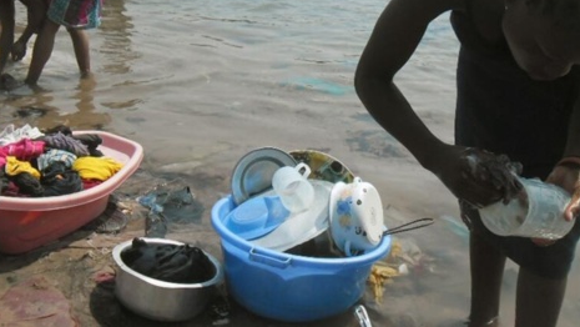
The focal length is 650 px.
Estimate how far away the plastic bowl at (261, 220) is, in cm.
231.6
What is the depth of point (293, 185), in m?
2.29
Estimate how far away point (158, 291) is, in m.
2.19
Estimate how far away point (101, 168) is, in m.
2.81
